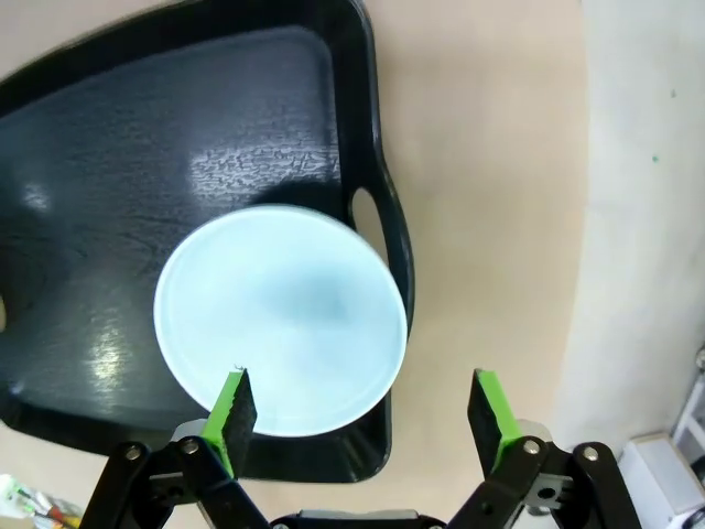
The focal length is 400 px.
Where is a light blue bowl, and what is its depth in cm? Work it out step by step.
Pixel: (281, 320)
Edge pixels: (165, 265), (397, 373)
Size in the image = √((397 − 165)² + (373 − 265)²) = 256 px
Physical size ≈ 10.9 cm
Distance from the camera = focal length × physical size ÷ size in the image = 400 × 10.9 ÷ 256 = 17.0 cm
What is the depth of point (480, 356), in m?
0.234
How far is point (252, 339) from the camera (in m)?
0.173
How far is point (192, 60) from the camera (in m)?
0.173
